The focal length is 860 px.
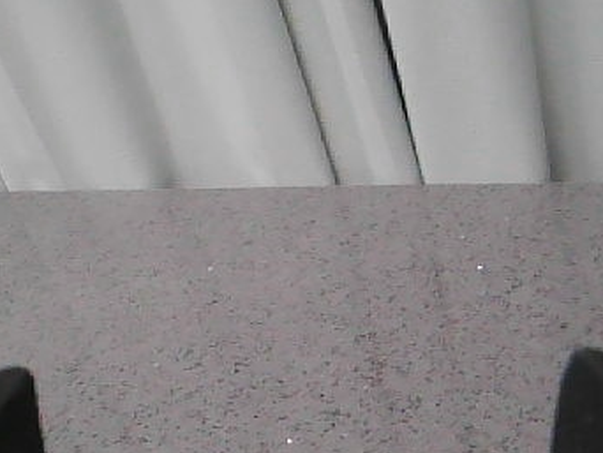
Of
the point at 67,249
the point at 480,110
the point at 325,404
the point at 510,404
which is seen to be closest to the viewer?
the point at 510,404

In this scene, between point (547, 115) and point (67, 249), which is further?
point (67, 249)

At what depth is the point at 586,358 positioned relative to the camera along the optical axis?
0.110 m

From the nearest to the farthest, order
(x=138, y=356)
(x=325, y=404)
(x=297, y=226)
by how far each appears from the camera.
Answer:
(x=325, y=404)
(x=138, y=356)
(x=297, y=226)

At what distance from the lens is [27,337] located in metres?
0.612

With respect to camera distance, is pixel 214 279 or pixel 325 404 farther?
pixel 214 279

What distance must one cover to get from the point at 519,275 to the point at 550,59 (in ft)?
0.549

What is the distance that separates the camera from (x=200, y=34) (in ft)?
2.238

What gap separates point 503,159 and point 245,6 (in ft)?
0.732

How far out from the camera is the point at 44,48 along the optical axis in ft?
2.416

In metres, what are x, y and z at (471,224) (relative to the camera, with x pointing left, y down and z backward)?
(-0.116, -0.001, -0.591)

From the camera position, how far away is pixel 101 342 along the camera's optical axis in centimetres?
58.1

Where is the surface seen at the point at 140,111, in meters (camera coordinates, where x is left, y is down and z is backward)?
(0.144, -0.102, -0.766)

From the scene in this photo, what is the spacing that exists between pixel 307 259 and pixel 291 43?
175mm

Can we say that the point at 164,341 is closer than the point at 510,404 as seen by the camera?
No

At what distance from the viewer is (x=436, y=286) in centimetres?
54.0

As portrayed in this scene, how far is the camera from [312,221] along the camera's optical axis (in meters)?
0.653

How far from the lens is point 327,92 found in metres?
0.667

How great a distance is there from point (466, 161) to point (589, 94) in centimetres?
9.7

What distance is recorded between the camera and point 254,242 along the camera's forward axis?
646 millimetres

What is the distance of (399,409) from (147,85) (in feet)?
1.375

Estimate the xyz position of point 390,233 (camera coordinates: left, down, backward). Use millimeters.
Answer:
(-63, 5, -609)

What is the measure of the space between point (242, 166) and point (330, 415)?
0.320 m
